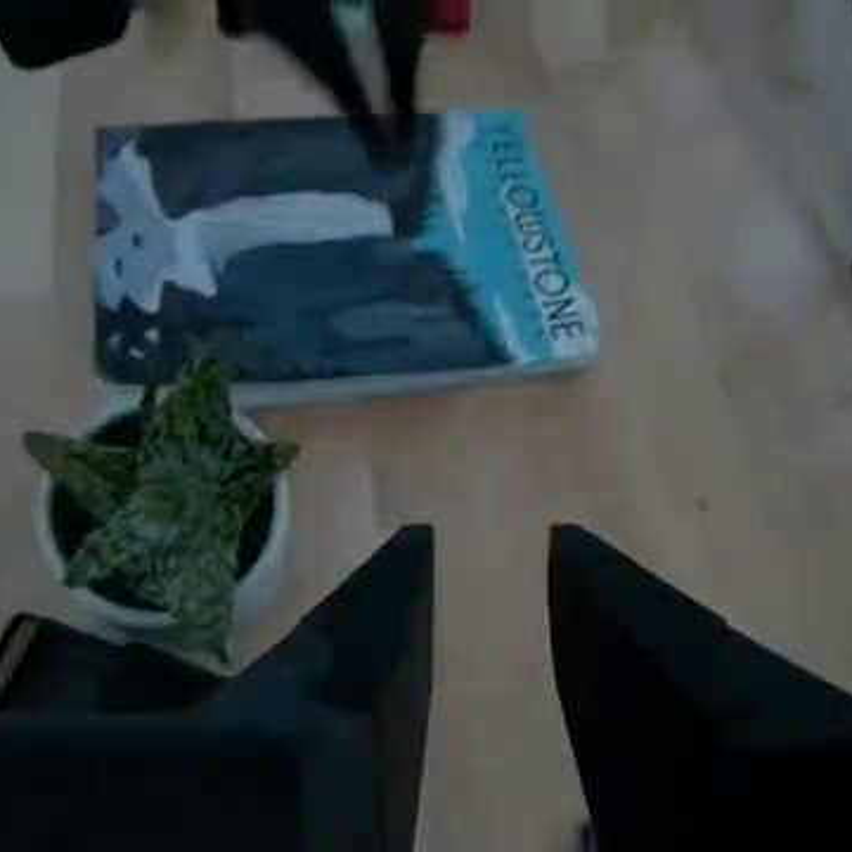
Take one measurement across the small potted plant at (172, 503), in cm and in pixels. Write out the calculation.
True size ≈ 7.5 cm
Edges: (129, 406), (228, 629)
Size in the image = √((228 - 129)² + (629 - 406)²) = 244 px
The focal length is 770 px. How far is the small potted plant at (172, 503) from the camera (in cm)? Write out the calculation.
Depth = focal length · true size / size in the image = 770 · 7.5 / 244 = 23.7 cm
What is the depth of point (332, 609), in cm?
7.8
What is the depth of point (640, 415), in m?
0.35
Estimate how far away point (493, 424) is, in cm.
33.6
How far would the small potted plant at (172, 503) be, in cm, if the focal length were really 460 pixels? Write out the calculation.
Depth = focal length · true size / size in the image = 460 · 7.5 / 244 = 14.1 cm
